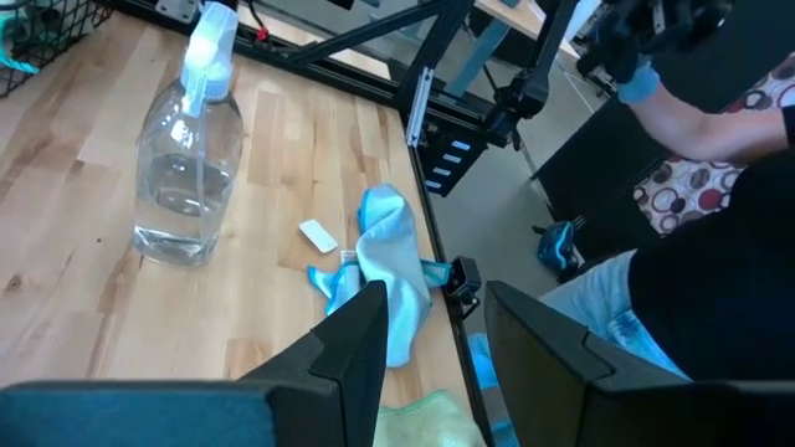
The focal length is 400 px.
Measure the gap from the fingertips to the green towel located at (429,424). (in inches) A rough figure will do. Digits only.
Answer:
14
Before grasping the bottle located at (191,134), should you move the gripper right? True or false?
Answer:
false
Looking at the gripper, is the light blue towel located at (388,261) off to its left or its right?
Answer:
left
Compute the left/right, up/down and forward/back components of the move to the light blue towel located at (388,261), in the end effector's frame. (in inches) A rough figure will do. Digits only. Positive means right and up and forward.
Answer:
-1, -6, 14
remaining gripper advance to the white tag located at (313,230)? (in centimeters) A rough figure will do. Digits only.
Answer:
39
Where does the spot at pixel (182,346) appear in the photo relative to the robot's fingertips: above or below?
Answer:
below
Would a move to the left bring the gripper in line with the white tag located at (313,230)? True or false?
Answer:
true
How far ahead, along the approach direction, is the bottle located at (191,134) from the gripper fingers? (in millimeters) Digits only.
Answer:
212
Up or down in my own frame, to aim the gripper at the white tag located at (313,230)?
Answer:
down
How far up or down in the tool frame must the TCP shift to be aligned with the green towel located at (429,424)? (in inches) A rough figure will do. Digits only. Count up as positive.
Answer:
-11
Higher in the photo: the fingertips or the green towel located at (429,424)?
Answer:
the fingertips
